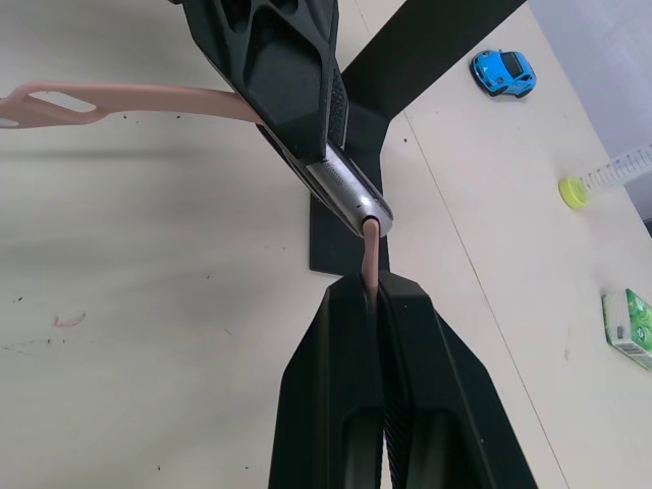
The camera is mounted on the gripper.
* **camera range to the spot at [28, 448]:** 13.0 centimetres
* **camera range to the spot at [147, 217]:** 17.7 centimetres
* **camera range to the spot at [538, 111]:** 46.8 centimetres
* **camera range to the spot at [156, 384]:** 15.7 centimetres
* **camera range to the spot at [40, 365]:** 13.9 centimetres
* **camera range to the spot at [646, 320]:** 37.6 centimetres
